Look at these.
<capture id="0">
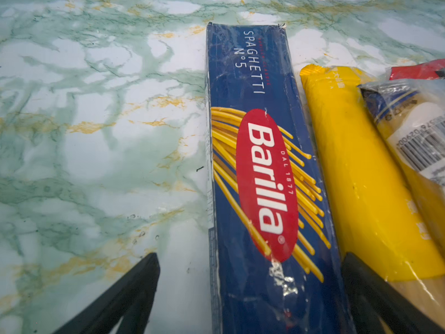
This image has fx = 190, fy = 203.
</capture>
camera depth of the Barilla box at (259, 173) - 10.5 cm
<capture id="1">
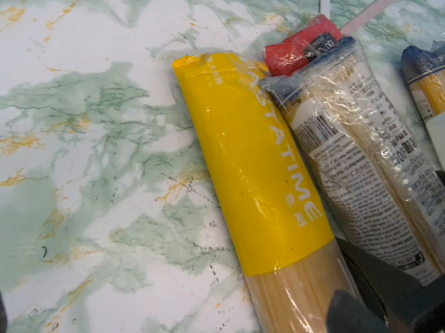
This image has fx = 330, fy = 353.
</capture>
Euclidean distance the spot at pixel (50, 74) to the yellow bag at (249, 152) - 15.0 cm
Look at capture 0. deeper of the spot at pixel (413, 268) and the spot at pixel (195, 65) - the spot at pixel (195, 65)
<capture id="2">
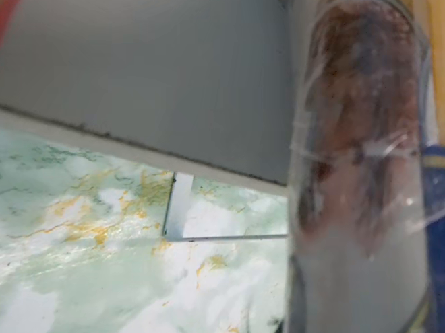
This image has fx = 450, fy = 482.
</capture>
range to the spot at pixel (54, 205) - 25.4 cm
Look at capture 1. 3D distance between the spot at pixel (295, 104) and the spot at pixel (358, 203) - 7.7 cm
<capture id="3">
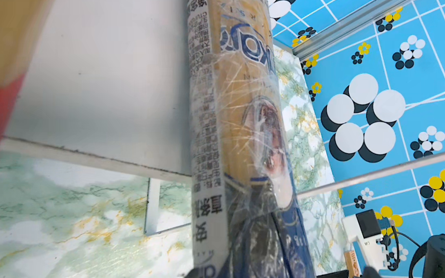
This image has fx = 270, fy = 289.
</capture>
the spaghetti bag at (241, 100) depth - 13.5 cm
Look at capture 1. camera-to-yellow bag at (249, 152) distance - 23.6 cm
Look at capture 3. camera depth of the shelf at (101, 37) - 13.0 cm
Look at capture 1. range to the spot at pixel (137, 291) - 21.2 cm
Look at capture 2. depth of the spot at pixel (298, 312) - 6.9 cm
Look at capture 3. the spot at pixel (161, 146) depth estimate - 13.6 cm
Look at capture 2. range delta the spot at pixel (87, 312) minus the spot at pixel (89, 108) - 17.5 cm
